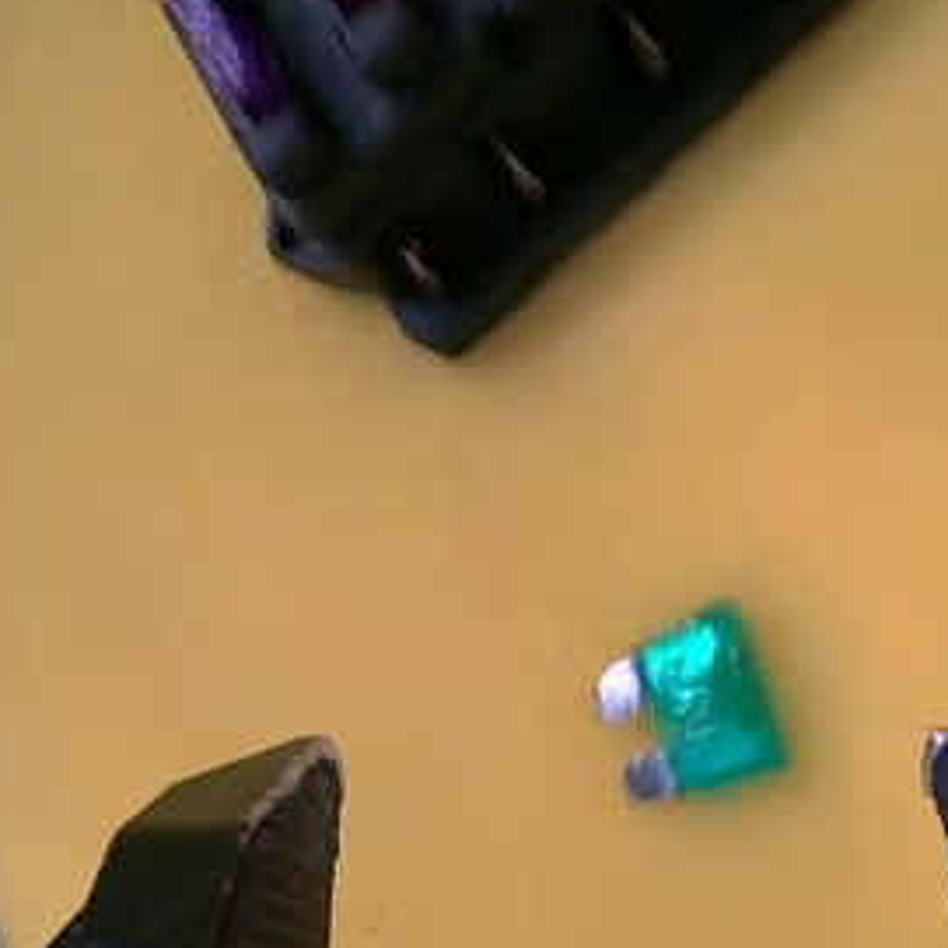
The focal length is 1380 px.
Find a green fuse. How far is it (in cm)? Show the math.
Location: (697, 701)
Endpoints: (664, 636), (714, 789)
Size in the image = sqrt((714 - 664)^2 + (789 - 636)^2) = 161 px
Physical size: about 1.6 cm
Depth = focal length * physical size / size in the image = 1380 * 1.6 / 161 = 13.7 cm
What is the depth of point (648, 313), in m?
0.16
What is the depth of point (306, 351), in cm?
17.5
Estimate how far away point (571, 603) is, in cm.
15.6
